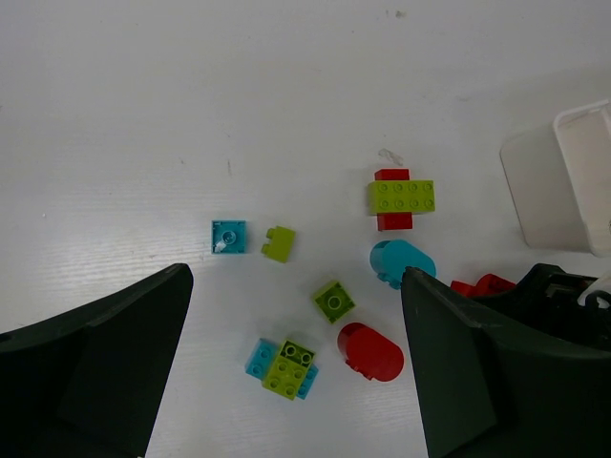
the red lego at (369, 353)–the small green brick at (395, 196) distance	15.4 cm
physical length of the red lego at (369, 353)	6.9 cm
the small green brick at (395, 196) maximum length	6.5 cm
the small green brick at (395, 196) real width	3.1 cm
the red lego at (369, 353) est. width	4.2 cm
